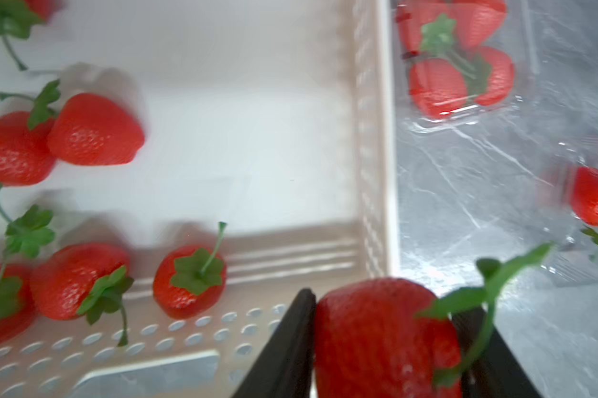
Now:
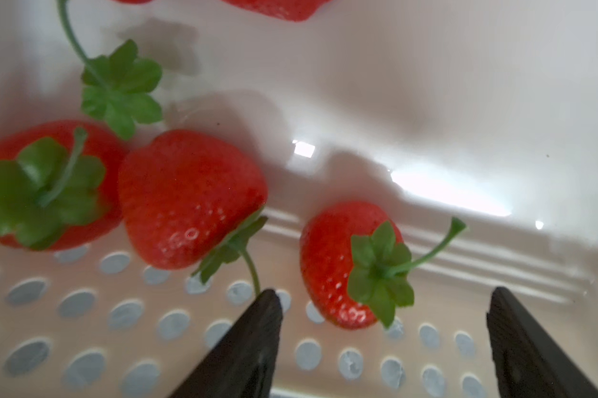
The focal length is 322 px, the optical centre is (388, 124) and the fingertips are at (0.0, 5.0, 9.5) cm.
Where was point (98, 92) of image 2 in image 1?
[16, 237]
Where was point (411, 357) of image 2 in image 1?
[238, 325]
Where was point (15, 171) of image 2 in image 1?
out of view
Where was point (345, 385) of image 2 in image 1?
[188, 348]
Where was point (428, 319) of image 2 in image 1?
[257, 306]
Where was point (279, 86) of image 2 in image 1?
[127, 200]
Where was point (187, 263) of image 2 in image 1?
[75, 315]
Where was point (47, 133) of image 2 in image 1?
out of view
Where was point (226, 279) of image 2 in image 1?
[111, 330]
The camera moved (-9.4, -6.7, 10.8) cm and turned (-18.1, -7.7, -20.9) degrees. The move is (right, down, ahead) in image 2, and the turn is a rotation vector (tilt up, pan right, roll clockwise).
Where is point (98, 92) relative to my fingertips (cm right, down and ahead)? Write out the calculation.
Same point in image 1: (16, 237)
Lens distortion: small, but non-square pixels can throw off triangulation
Depth by eye ~ 9.9 cm
Right of the camera = (x - centre x) * depth / focal length = (98 - 388) * 9.9 / 322 = -8.9 cm
Down from the camera = (y - centre y) * depth / focal length = (92 - 124) * 9.9 / 322 = -1.0 cm
From the fingertips = (right, down, depth) - fingertips = (-8.9, -1.0, 9.9) - (0.0, 5.0, 9.5) = (-8.9, -6.0, 0.4) cm
Between the fingers? no
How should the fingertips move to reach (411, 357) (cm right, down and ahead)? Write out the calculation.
Same point in image 1: (238, 325)
Lens distortion: small
Corrected for the turn = (238, 325) rotated by (18.1, 7.7, 20.9) degrees = (265, 152)
Parallax in y = 152 - 357 = -205 px
Pixels from centre = 152 - 124 = 28 px
Depth = (focal length * move down - pixels from centre * move ahead) / parallax = (322 * (-6.7) - 28 * 10.8) / (-205) = (-2157.4 - 302.4) / (-205) = -2459.8 / (-205) = 12.0 cm
Right of the camera ~ 0.9 cm
Down from the camera ~ 8.2 cm
From the fingertips = (right, down, depth) - fingertips = (0.9, 8.2, 12.0) - (0.0, 5.0, 9.5) = (0.9, 3.2, 2.5) cm
Between the fingers? no
